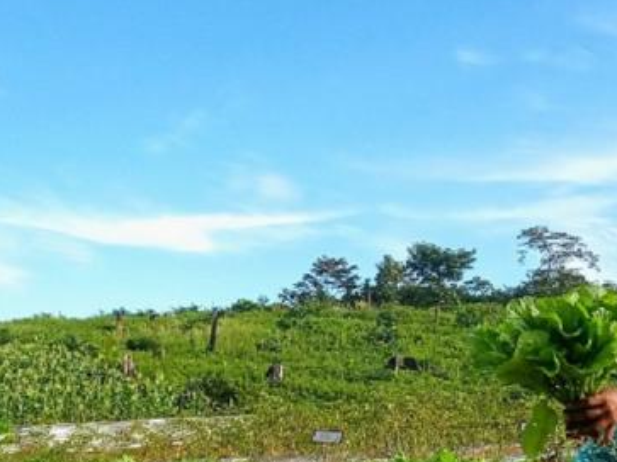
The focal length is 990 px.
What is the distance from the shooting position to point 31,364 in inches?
935

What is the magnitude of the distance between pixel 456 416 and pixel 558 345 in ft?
46.9

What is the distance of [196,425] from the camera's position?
17.0m

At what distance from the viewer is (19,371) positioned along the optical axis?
22.5 metres

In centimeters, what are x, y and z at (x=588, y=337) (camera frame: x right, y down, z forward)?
(93, 36, 338)

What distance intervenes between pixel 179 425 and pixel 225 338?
449 inches

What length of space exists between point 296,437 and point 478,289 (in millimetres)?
28224

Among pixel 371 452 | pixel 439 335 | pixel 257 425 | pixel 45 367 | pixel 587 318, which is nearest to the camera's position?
pixel 587 318

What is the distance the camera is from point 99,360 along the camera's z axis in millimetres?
24300

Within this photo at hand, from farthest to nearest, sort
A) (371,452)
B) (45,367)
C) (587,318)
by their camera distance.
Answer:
(45,367) → (371,452) → (587,318)

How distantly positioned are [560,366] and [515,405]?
17356 mm

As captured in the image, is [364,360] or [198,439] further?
[364,360]

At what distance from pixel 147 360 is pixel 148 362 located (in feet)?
0.55

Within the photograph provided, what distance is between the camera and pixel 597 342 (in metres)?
3.37

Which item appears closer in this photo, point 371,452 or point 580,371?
point 580,371

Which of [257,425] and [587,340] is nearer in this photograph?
[587,340]

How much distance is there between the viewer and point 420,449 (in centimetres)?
1370

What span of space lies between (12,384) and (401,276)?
86.2ft

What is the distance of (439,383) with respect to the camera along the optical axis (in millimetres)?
24374

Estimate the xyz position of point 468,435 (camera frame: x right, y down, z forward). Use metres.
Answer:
(2.39, 3.09, 15.02)

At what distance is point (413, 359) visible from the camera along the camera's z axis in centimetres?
2669

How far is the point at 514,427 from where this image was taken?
53.6 ft

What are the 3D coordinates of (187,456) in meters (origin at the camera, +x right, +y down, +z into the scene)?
(-1.72, 3.23, 13.93)
